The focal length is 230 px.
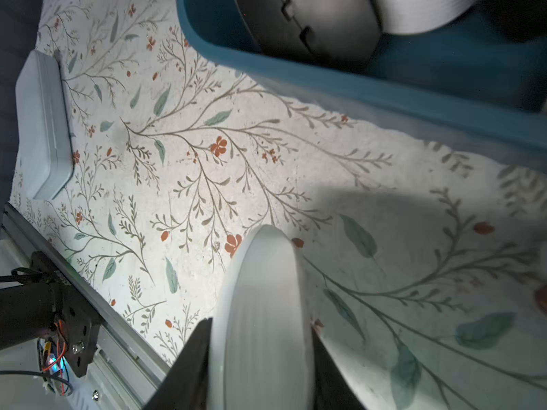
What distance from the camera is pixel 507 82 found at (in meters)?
0.11

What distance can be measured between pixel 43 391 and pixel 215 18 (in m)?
0.42

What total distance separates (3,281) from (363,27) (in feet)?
1.37

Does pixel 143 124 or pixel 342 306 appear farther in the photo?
pixel 143 124

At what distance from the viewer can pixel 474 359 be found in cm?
10.9

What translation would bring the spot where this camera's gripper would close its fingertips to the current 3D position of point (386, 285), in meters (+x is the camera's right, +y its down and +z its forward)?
(0.065, -0.010, 0.029)

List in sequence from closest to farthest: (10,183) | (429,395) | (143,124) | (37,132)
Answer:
(429,395), (143,124), (37,132), (10,183)

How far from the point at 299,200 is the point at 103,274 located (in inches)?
9.39

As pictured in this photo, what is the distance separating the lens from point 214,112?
18.4 cm

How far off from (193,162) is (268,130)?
0.242 feet

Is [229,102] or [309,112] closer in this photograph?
[309,112]

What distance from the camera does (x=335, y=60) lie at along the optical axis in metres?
0.11

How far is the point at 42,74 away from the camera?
11.77 inches

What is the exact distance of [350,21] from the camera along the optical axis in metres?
0.10

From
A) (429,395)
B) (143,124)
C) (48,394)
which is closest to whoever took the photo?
(429,395)

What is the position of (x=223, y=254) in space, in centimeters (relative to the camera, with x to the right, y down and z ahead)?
(-3.8, 3.5, 17.2)

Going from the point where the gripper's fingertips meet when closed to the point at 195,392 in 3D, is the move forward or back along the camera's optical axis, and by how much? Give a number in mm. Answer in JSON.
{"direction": "back", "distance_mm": 34}

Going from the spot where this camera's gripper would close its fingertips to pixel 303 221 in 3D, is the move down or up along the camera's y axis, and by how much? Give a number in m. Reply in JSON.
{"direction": "up", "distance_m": 0.039}

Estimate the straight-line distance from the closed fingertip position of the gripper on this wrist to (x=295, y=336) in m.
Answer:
0.03

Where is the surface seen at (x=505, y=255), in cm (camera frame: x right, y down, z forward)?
(9.9, 2.0, 10.6)

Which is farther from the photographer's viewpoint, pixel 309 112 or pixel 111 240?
pixel 111 240

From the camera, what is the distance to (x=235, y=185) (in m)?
0.17

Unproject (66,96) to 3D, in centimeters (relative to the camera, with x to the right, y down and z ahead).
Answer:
(-30.2, -14.8, 31.0)

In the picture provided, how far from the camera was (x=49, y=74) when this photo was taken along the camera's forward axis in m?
0.31

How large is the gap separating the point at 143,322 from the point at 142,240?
7.1cm

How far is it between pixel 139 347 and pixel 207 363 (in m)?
0.19

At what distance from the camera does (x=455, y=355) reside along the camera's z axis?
11.2 centimetres
